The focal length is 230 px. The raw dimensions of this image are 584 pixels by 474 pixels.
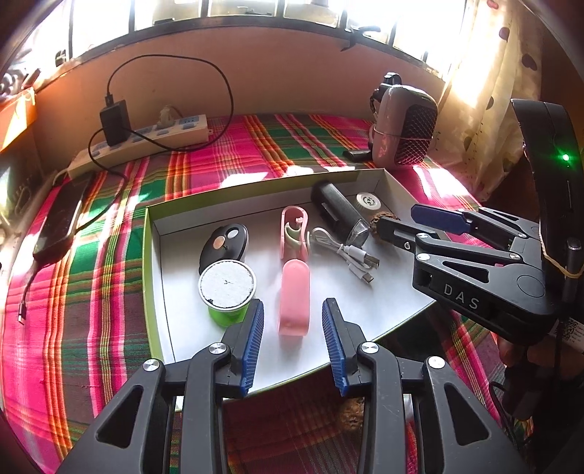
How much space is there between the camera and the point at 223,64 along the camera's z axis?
0.295m

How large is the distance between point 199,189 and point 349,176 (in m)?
0.157

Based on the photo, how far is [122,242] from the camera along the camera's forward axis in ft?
0.547

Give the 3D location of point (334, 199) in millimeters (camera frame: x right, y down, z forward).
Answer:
(37, -41, 189)

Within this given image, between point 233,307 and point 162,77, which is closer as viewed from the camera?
point 233,307

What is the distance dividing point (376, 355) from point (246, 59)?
0.464 meters

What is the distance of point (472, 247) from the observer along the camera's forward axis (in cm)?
9.5

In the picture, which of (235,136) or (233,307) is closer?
(233,307)

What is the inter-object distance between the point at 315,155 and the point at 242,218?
17.0cm

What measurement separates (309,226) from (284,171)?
3.64 inches

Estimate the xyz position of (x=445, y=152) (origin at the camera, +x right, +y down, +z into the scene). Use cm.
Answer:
(49.8, -30.8, 56.0)

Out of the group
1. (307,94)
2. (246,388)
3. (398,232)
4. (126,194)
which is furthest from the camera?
(307,94)

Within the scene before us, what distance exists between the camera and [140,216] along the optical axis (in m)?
0.187

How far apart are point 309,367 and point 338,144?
1.085 ft

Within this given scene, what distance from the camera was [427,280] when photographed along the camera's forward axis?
99mm

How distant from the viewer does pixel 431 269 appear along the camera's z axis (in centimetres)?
9.2

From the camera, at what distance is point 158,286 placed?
0.137 m

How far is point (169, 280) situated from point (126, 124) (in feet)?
0.954

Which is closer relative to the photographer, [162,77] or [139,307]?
[139,307]

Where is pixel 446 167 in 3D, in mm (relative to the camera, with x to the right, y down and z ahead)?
(497, -259, 565)

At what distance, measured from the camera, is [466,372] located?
0.125 meters

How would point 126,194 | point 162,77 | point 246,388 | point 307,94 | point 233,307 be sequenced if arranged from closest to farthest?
point 246,388, point 233,307, point 126,194, point 162,77, point 307,94

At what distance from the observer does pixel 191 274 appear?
0.157 metres
